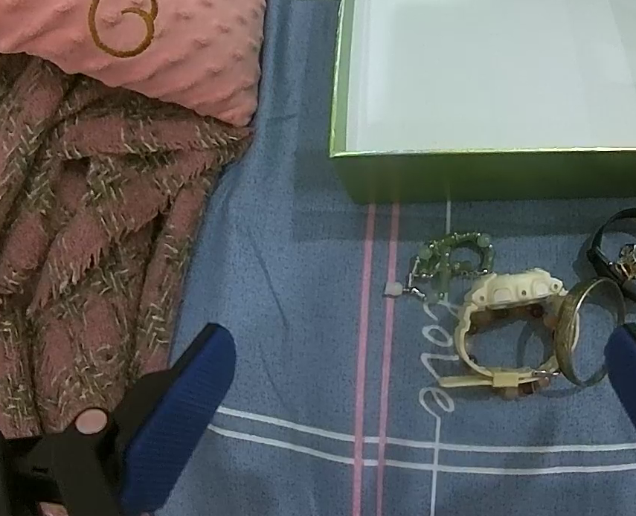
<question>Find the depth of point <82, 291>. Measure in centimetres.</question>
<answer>25.7 cm</answer>
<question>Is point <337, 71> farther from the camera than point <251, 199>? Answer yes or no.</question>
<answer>no</answer>
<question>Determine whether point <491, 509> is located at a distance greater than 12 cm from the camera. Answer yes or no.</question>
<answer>yes</answer>
